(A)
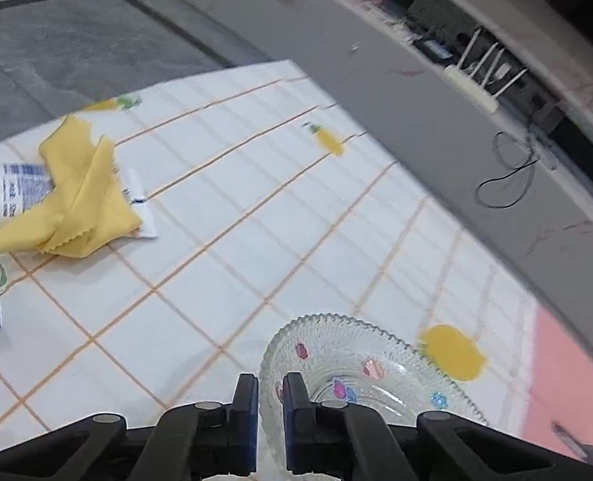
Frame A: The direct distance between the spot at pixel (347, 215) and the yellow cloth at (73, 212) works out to 8.6in.
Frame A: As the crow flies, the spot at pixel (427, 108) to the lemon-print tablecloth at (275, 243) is 44.9in.
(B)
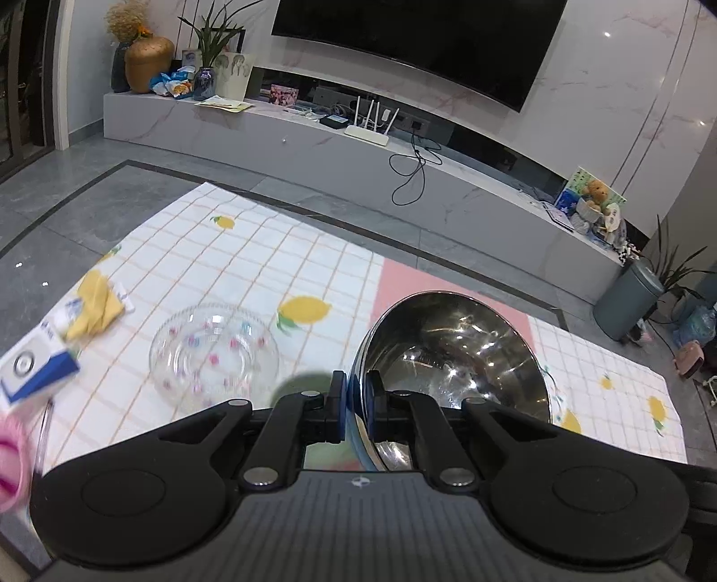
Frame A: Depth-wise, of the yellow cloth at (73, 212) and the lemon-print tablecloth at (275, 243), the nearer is the yellow cloth.
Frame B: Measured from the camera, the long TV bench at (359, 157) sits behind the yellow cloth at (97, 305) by 40.9in.
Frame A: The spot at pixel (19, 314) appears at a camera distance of 7.6in.
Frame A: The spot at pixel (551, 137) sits 55.8in from the camera.
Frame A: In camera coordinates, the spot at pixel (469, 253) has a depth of 17.3in.
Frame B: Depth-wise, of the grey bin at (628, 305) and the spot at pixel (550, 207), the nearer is the grey bin at (628, 305).
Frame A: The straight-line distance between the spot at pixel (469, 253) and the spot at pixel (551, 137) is 49.7in.
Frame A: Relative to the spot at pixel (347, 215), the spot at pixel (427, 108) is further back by 36.8in.
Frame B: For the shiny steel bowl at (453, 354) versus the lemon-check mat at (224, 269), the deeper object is the lemon-check mat.
